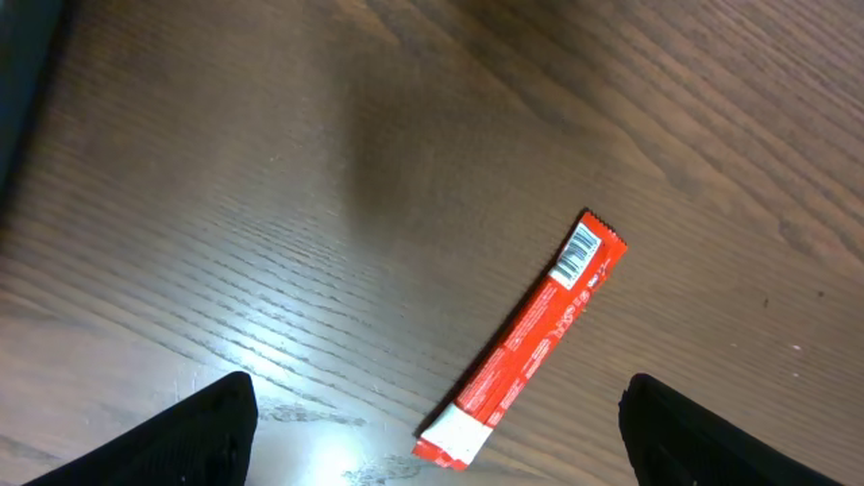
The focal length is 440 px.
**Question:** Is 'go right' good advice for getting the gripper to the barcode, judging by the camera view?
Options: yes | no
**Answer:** yes

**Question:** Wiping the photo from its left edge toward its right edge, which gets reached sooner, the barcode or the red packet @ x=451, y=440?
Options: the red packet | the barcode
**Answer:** the red packet

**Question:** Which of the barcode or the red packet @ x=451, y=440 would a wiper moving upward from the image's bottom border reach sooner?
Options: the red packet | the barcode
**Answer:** the red packet

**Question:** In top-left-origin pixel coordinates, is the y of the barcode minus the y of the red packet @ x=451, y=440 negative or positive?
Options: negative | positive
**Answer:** negative

